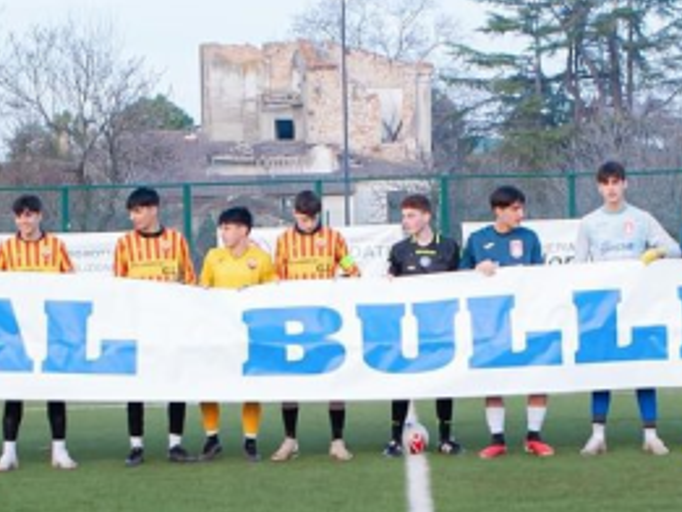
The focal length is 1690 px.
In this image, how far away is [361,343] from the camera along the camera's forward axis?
1170 centimetres

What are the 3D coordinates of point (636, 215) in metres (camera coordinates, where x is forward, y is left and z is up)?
(12.33, -2.17, 0.30)

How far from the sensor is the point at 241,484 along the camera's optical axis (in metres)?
10.6

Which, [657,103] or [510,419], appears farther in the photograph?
[657,103]

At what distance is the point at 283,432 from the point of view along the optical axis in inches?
520

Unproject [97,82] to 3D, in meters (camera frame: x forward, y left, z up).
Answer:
(50.08, 7.17, 5.14)

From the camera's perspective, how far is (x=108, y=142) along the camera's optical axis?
48.9 meters

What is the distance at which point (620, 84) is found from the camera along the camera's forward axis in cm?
5309

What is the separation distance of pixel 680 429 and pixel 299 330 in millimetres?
3371

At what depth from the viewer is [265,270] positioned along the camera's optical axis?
39.5 ft

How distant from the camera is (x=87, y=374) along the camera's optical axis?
11.7 metres

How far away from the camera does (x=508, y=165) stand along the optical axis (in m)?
52.5

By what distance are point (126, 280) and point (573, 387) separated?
10.5 ft

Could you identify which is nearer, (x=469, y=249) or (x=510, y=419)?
(x=469, y=249)

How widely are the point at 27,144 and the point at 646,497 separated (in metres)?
41.9

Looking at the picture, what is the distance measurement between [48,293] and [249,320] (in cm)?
142

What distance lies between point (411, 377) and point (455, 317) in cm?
53

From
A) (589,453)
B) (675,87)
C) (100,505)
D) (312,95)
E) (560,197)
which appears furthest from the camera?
(312,95)

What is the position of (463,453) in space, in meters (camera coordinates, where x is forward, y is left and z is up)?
(11.99, -0.87, -1.40)

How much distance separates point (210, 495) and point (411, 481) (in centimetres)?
129

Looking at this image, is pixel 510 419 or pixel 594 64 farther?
pixel 594 64

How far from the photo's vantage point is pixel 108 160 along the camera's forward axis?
49.7 m

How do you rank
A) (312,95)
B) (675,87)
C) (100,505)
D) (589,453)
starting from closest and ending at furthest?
(100,505) → (589,453) → (675,87) → (312,95)
